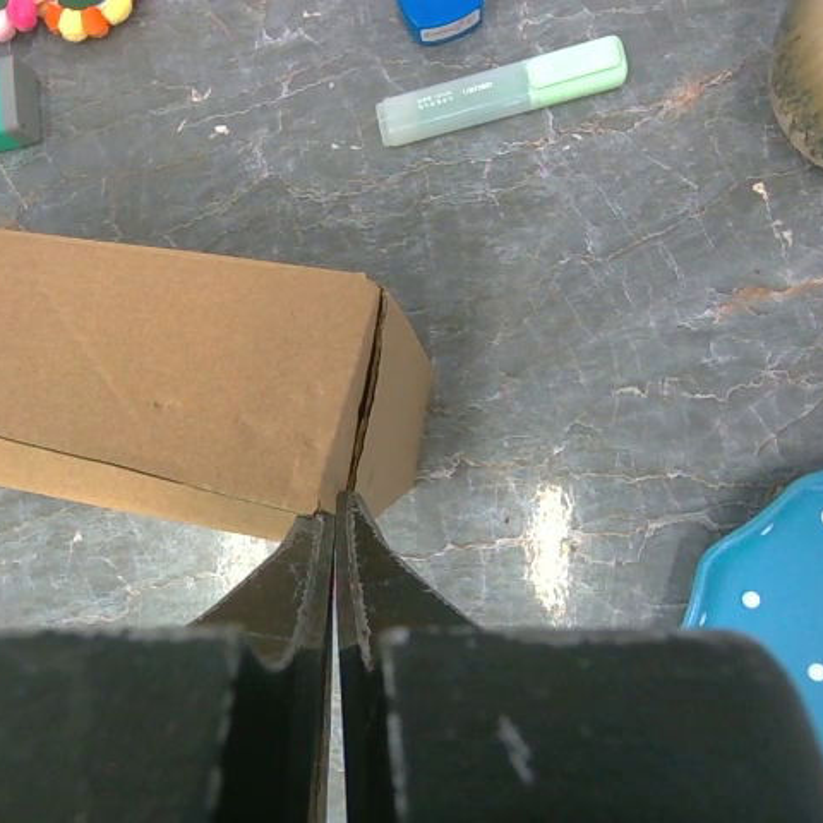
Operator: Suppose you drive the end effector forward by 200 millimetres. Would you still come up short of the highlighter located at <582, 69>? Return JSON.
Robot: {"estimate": true}
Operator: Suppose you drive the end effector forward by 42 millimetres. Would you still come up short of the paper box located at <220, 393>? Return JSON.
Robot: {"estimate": false}
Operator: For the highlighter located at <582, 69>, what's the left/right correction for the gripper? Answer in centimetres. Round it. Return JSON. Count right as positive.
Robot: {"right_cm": 11}
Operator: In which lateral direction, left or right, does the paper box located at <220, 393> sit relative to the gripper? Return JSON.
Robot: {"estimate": "left"}
